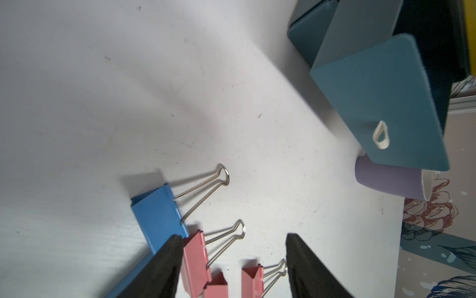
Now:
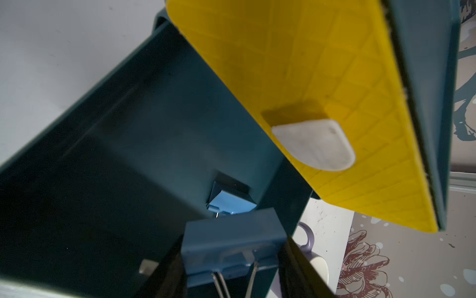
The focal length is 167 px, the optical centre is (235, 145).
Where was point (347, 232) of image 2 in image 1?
hidden
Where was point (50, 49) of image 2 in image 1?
out of view
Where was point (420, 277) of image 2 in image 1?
out of view
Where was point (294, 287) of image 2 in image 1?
on the gripper
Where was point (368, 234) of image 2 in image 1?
hidden
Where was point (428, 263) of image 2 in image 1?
out of view
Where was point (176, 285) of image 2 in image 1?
on the gripper
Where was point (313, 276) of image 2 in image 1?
on the gripper
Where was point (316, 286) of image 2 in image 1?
on the gripper
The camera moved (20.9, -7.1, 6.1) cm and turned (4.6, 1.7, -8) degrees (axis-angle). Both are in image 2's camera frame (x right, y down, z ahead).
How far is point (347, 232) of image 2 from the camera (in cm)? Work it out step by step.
Same point in image 1: hidden, so can't triangulate
Depth by eye ~ 53.0 cm
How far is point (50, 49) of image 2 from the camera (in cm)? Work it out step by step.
Same point in image 1: out of view, so can't triangulate
Depth by eye ~ 16.4 cm
